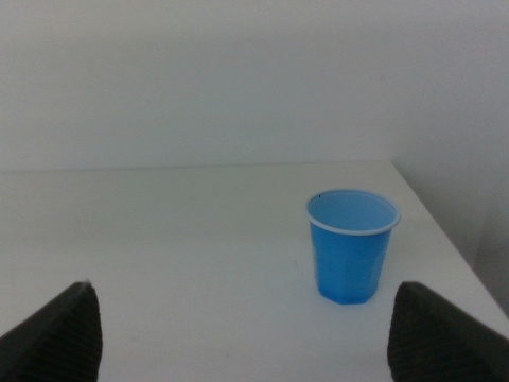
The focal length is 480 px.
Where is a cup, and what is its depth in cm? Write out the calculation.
Position in the image: (353, 216)
Edges: (350, 189), (365, 301)
Span in pixels = sqrt((365 - 350)^2 + (301 - 189)^2) = 113 px
True span ≈ 9.2 cm
Depth = focal length * true span / span in pixels = 480 * 9.2 / 113 = 39.1 cm
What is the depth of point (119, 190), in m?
0.607
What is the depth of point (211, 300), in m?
0.406
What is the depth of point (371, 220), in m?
0.386
